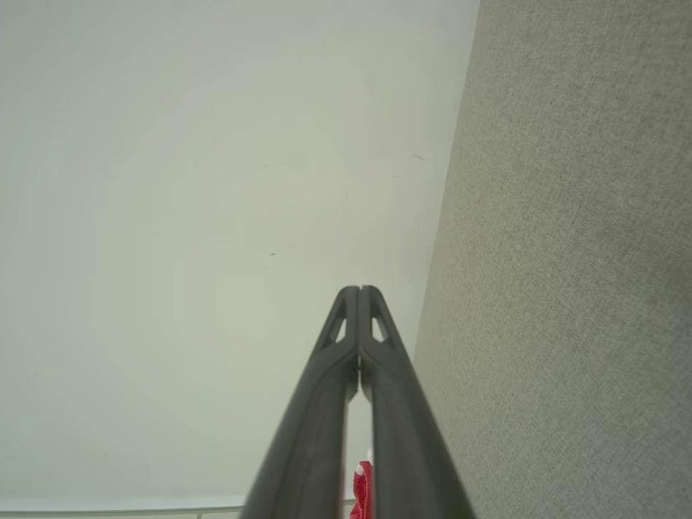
[request] Estimate the distance between the camera and the spot at (541,320). (in meters)
[reply] Measured from the camera, the spot at (541,320) is 0.189 metres away.
[request] What's the depth to the spot at (225,455) in meters?
[reply] The spot at (225,455) appears at a camera distance of 0.878 metres.
[request] What's the camera's distance to the spot at (690,491) in meters?
[reply] In this image, the depth of the spot at (690,491) is roughly 0.110 metres.
[request] Would the spot at (566,405) be more than 0.4 metres from the camera in this shot? True or false?
[reply] false
